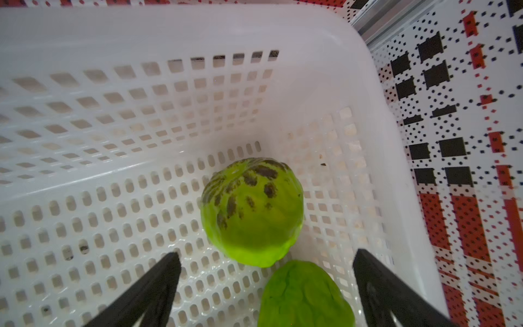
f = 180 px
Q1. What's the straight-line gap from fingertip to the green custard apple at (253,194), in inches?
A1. Approx. 1.4 inches.

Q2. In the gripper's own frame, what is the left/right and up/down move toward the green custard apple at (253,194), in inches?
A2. 0.3 inches left and 0.9 inches up.

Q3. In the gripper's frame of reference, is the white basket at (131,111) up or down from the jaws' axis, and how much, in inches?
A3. 2.5 inches up.

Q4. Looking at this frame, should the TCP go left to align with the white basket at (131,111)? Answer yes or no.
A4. Yes.

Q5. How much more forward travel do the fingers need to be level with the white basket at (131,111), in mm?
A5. Approx. 50 millimetres.

